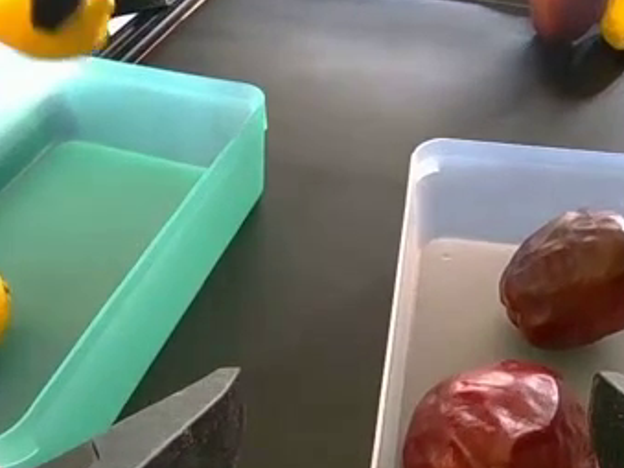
<question>If this photo were rotated a quarter turn clockwise, which part would the teal basket at pixel (76, 175) end up in, top or bottom?</question>
<answer>Top.</answer>
<question>Suppose another picture is butted against this photo's left edge. Is the dark red apple at pixel (497, 452) nearer that shared border than the opposite edge?</question>
<answer>No.</answer>
